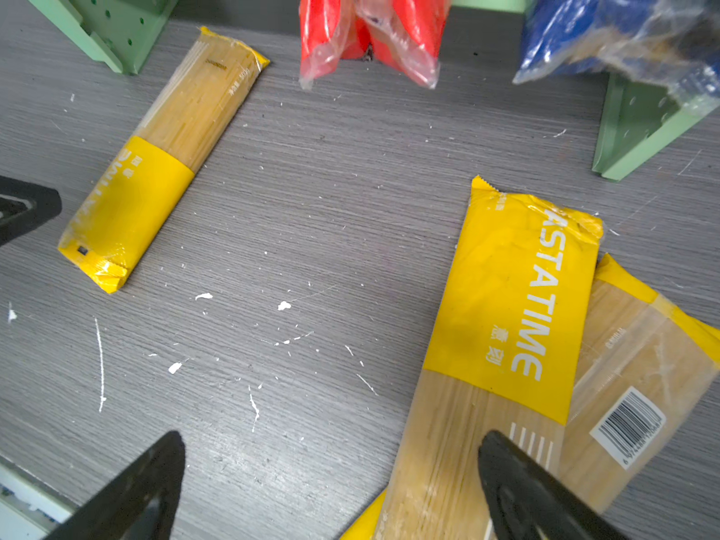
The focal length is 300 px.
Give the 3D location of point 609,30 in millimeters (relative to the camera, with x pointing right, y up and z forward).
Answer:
(90, 82, 120)

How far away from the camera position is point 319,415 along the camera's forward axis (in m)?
0.227

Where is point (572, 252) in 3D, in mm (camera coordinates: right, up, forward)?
(139, 10, 213)

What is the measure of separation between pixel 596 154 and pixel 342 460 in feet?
0.988

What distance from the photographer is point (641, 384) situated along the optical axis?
0.637ft

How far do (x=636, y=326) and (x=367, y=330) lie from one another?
0.170 metres

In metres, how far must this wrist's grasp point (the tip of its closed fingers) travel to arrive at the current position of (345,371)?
0.143

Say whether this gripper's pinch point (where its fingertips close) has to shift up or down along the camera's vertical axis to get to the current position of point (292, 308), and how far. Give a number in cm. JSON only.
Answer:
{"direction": "up", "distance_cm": 2.0}

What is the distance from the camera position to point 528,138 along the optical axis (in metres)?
0.275

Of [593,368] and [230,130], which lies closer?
[593,368]

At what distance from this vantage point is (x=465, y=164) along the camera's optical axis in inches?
10.76

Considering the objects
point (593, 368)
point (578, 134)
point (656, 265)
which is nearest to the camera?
point (593, 368)

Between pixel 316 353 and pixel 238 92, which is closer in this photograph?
pixel 316 353

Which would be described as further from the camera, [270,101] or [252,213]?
[270,101]

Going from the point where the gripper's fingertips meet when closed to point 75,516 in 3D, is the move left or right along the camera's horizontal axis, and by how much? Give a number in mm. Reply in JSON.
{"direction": "left", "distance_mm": 49}

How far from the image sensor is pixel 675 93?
5.37 inches

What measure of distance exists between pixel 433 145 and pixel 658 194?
0.567 feet

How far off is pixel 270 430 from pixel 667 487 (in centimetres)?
26.0

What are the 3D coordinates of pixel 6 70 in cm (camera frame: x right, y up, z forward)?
(-46.9, 24.8, 36.2)

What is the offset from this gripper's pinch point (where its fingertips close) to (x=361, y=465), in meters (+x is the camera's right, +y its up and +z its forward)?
(0.009, -0.080, 0.123)

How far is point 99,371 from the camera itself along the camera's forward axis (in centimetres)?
24.8

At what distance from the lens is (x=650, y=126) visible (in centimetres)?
20.9

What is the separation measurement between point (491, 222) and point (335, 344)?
146mm

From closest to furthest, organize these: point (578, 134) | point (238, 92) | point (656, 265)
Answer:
1. point (656, 265)
2. point (578, 134)
3. point (238, 92)

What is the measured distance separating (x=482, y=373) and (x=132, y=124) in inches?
16.20

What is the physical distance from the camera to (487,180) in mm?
268

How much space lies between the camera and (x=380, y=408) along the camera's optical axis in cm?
22.5
